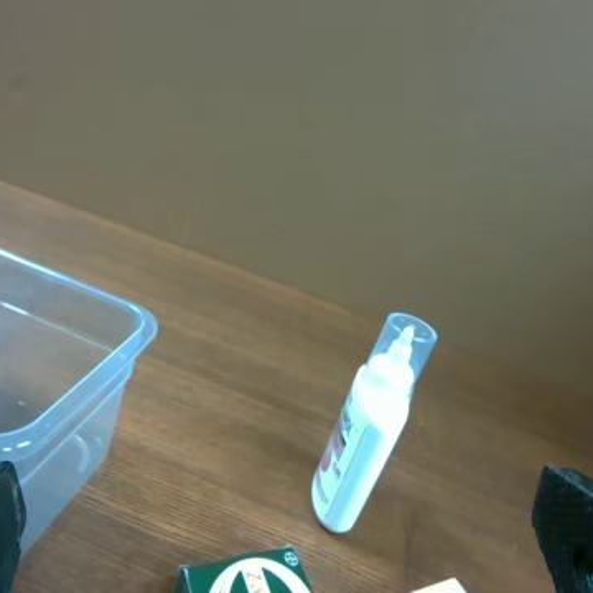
1. Would the bottle @ [369, 427] require a move to the left to line up with the stationary gripper?
A: Yes
B: No
A
2. Is the white label @ [336, 460] positioned right of where the gripper is?
A: Yes
B: No
A
3. Looking at this image, if the gripper moves 23 cm forward, will the fingertips stop short of the white label @ [336, 460]?
A: No
B: Yes
A
